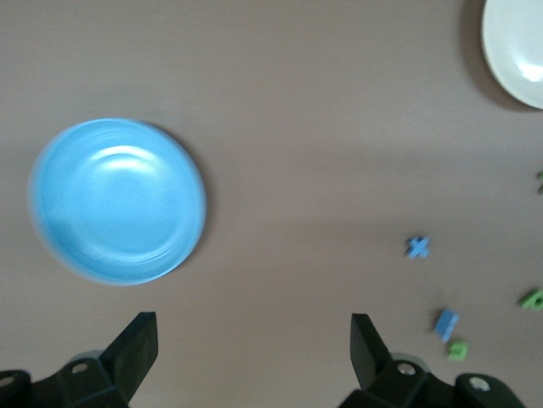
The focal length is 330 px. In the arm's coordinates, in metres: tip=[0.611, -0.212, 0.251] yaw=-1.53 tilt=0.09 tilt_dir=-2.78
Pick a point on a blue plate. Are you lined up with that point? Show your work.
Blue plate: at (117, 195)
Spot straight below the gripper: (260, 222)
Error right in the picture ≈ -0.170 m
Error up in the picture ≈ 0.041 m
Picture right, in the arm's axes = (cos(yaw), sin(yaw)) = (cos(-1.53), sin(-1.53)) = (0.041, -0.999)
Picture up, in the arm's axes = (-sin(yaw), cos(yaw)) = (0.999, 0.041)
Move = error right × picture right + error up × picture up = -0.170 × (0.041, -0.999) + 0.041 × (0.999, 0.041) = (0.034, 0.172) m
Goal = tip + move = (0.611, -0.212) + (0.034, 0.172) = (0.645, -0.040) m
Length of the move = √(0.034² + 0.172²) = 0.175 m
Lined up (within 0.02 m)? 0.175 ≥ 0.02, so no
